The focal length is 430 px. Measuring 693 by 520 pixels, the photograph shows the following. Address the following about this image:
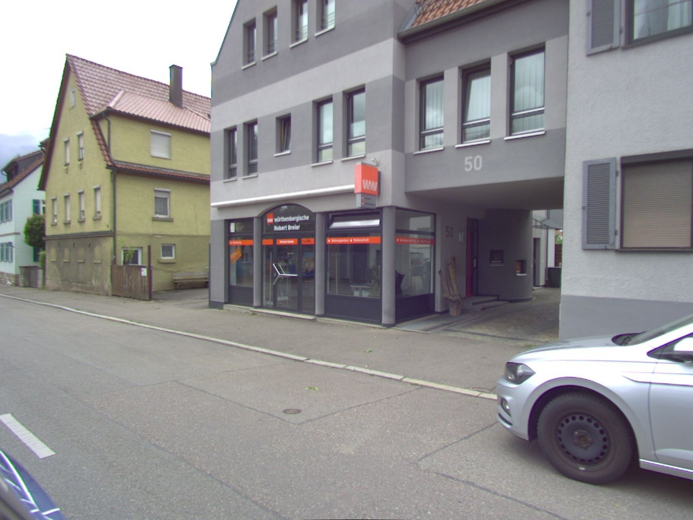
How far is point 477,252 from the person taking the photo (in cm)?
1372

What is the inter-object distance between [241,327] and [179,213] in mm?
13787

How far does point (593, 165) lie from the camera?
6.85m

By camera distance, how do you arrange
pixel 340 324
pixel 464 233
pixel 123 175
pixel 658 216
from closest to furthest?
pixel 658 216 < pixel 340 324 < pixel 464 233 < pixel 123 175

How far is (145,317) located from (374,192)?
27.3 feet

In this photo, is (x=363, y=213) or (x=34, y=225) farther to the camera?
(x=34, y=225)

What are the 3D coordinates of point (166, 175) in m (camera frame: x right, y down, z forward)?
(-8.93, -4.07, 21.79)

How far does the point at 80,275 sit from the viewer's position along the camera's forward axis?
2263cm

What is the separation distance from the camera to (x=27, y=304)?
63.6 ft

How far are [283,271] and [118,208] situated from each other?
1136cm

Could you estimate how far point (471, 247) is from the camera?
13.5 metres

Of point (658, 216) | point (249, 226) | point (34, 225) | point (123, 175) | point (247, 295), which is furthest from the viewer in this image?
point (34, 225)

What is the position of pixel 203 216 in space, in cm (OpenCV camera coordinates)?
(-773, -231, 2364)

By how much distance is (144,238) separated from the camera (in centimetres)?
2128

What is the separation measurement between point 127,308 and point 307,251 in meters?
7.01

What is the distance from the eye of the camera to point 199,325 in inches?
451

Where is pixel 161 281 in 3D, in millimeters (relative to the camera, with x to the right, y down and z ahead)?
(-9270, 1018, 21954)

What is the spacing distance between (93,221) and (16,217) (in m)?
15.2

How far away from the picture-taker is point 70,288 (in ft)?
77.4

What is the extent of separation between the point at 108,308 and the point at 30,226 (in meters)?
19.3

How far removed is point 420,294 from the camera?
11899 mm

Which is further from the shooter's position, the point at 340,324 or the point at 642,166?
the point at 340,324

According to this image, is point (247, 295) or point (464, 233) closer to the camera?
point (464, 233)
